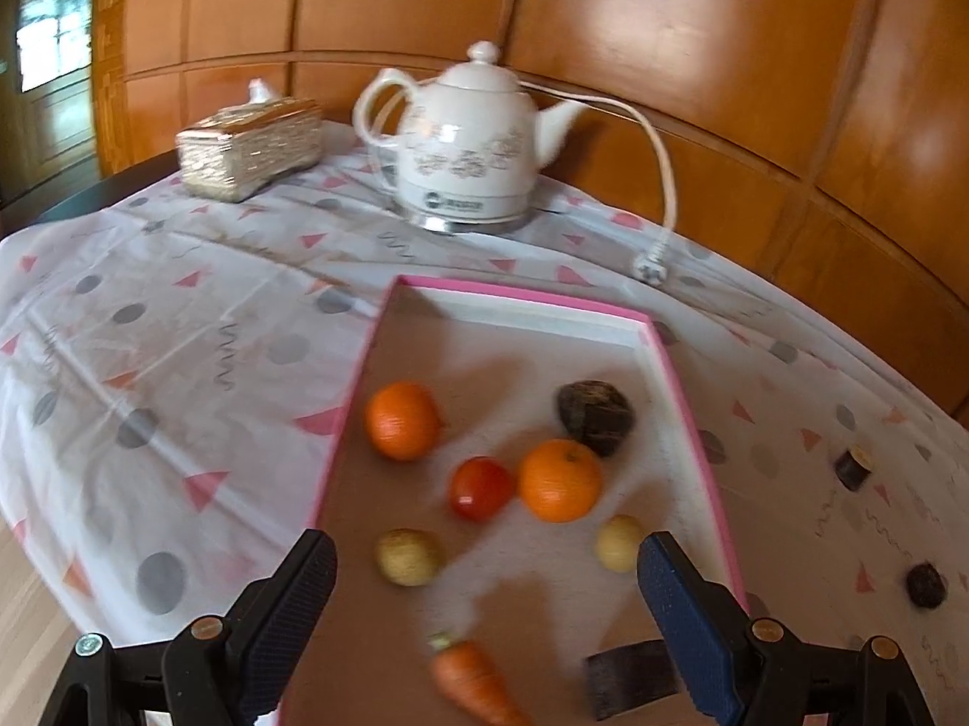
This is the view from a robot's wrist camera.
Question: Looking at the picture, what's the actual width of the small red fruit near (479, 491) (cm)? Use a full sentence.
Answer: Side to side, the width of the small red fruit near (479, 491) is about 3.0 centimetres.

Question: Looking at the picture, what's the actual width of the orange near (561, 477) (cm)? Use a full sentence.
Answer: Side to side, the width of the orange near (561, 477) is about 4.0 centimetres.

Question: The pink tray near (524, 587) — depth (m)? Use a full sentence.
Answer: The estimated depth of the pink tray near (524, 587) from the camera is 0.192 metres.

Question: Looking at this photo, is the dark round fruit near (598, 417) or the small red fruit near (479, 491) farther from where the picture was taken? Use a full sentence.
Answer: Of the dark round fruit near (598, 417) and the small red fruit near (479, 491), the camera is farther from the dark round fruit.

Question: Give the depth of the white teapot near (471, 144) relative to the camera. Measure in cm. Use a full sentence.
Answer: Measured from the camera, the white teapot near (471, 144) is 36.4 centimetres away.

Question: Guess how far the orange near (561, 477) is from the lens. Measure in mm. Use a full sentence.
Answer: The estimated depth of the orange near (561, 477) from the camera is 201 millimetres.

